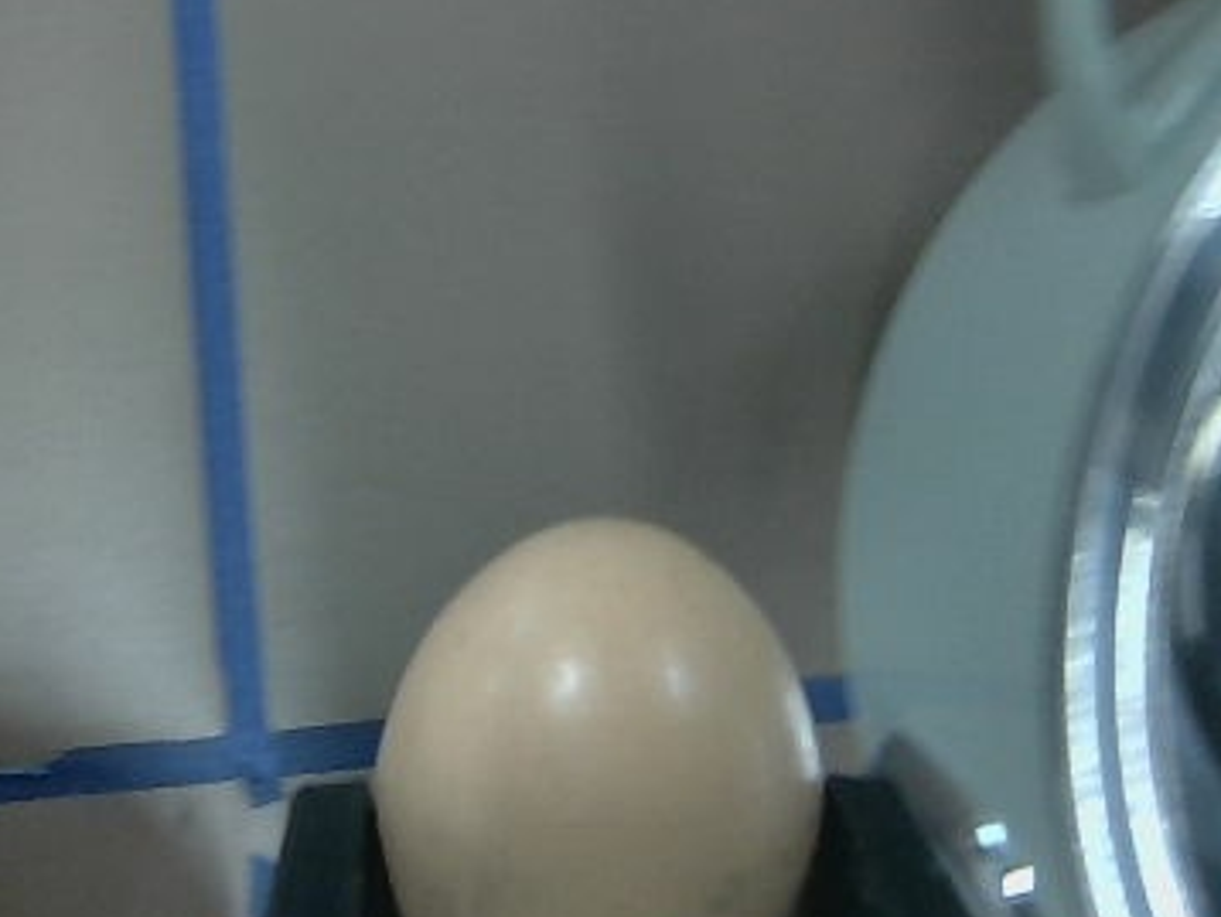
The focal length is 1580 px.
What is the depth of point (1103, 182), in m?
0.227
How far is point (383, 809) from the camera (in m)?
0.141
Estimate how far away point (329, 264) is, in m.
0.343
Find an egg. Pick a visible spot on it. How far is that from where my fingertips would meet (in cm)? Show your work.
Where the fingertips would meet: at (592, 882), depth ≈ 16.0 cm
Egg: at (601, 778), depth ≈ 13.0 cm
Forward = object depth − fingertip depth = 13.0 − 16.0 = -3.0 cm
Right of the fingertips ≈ -0.2 cm
Down from the fingertips ≈ -1.9 cm
Distance = √(forward² + right² + down²) = √((-3.0)² + (-0.2)² + (-1.9)²) = 3.6 cm
